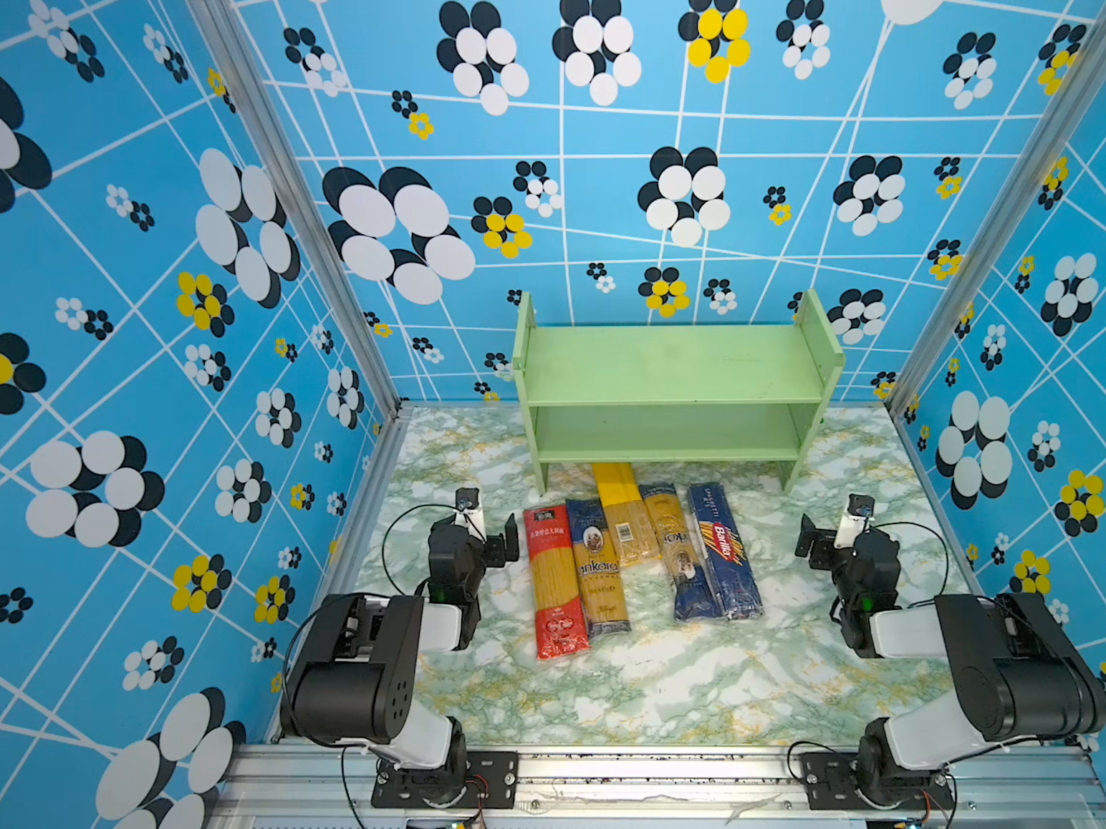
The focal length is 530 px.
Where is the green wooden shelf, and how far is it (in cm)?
(706, 394), 85.9 cm
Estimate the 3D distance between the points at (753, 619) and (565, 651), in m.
0.322
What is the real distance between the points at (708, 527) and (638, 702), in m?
0.326
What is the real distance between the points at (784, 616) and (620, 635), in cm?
28.4
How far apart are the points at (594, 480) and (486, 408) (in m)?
0.347
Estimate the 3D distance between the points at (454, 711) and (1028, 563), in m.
0.964
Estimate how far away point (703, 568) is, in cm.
94.6
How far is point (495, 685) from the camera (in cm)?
83.9
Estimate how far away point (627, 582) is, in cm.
94.7
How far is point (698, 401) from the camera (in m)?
0.858
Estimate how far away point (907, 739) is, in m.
0.615
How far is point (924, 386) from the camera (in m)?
1.157
